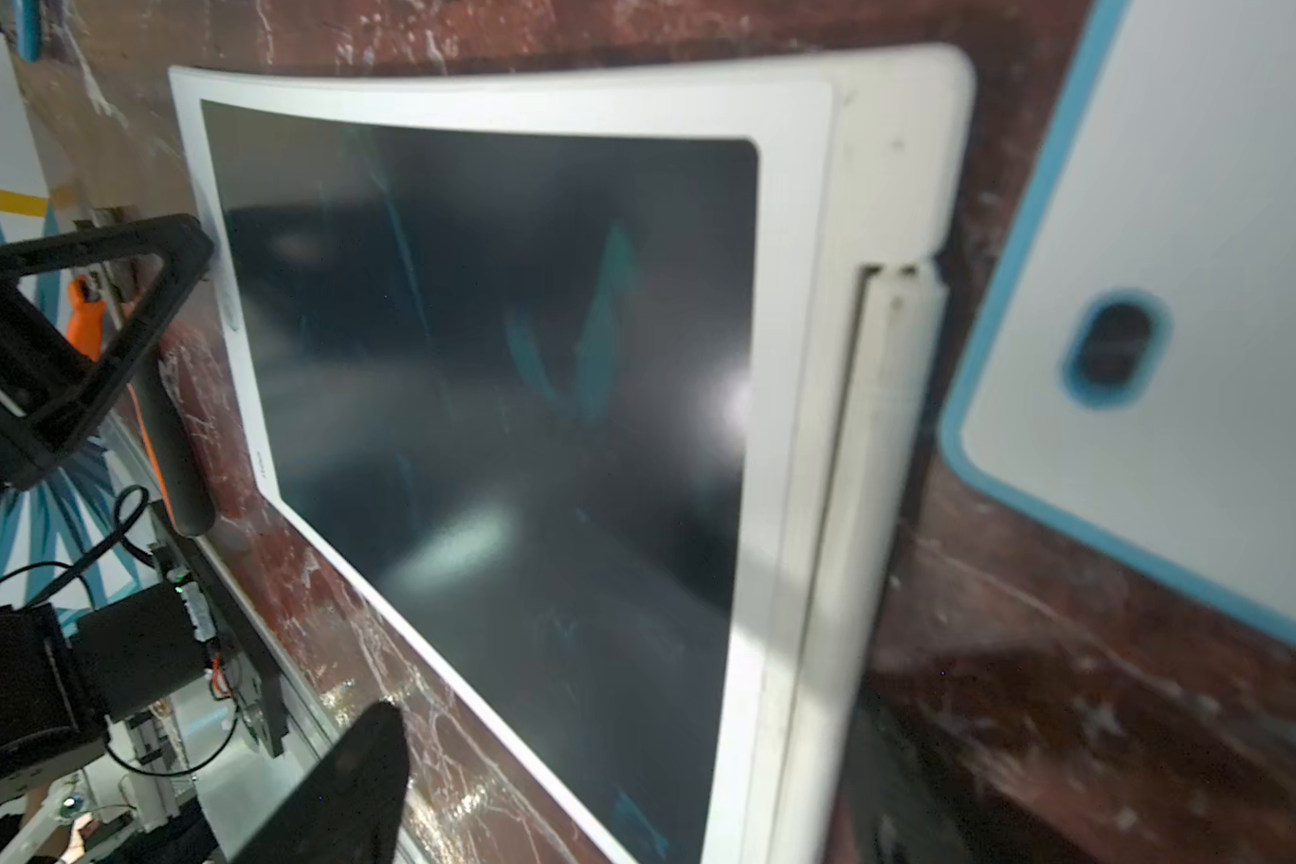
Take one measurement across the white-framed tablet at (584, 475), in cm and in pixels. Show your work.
Physical size ≈ 15.9 cm
Edges: (571, 73), (596, 844)
Apparent size = √((596 − 571)² + (844 − 73)²) = 771 px
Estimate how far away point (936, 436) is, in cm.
7.8
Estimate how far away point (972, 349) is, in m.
0.069
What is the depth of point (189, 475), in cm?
35.0
